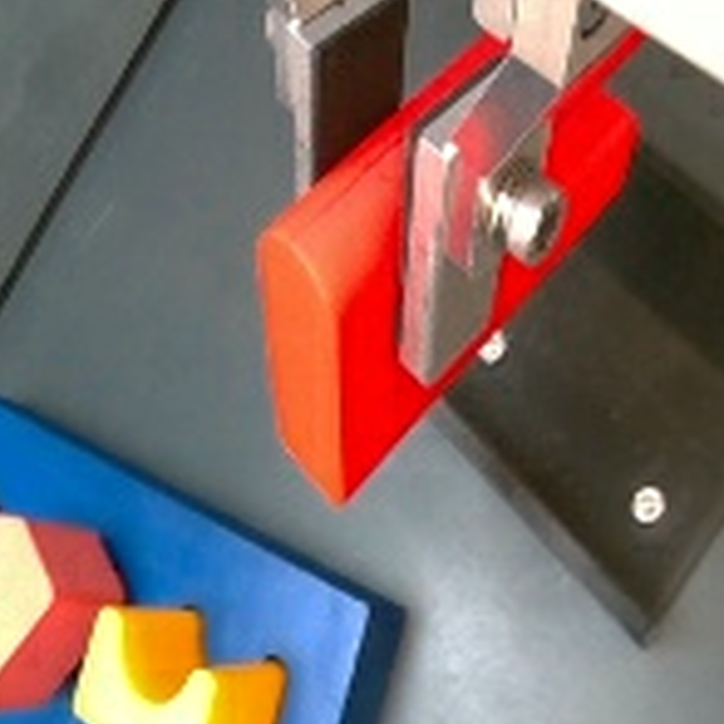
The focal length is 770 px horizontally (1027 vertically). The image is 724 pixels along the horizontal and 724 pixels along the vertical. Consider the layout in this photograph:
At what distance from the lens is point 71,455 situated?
0.33 m

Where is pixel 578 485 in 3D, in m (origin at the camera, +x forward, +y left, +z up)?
(0.296, -0.083, -0.036)

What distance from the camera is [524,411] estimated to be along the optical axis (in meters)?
0.31

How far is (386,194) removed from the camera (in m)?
0.14

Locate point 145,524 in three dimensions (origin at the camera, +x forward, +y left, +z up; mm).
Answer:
(309, 88, -50)

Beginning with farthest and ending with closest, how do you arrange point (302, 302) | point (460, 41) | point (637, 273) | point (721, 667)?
1. point (460, 41)
2. point (637, 273)
3. point (721, 667)
4. point (302, 302)

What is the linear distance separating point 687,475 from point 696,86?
11.9 cm

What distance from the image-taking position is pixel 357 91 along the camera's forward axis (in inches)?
5.87

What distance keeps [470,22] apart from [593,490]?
0.17 metres

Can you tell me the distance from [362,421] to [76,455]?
211 millimetres

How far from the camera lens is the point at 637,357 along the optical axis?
298 millimetres

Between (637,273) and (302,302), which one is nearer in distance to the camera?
(302,302)

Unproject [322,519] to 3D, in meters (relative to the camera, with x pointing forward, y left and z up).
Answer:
(0.337, 0.017, -0.052)

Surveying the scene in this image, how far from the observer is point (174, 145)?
40.0 cm

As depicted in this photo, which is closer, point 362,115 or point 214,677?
point 362,115

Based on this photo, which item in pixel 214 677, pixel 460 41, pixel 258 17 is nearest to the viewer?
pixel 214 677

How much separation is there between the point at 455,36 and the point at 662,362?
144 millimetres

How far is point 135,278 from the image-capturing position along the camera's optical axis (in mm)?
394

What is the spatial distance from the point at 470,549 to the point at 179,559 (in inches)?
4.60

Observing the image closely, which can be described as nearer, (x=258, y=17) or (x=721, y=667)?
(x=721, y=667)

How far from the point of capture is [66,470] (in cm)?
32.6

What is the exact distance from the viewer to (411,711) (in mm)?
309

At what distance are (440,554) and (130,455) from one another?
0.527ft
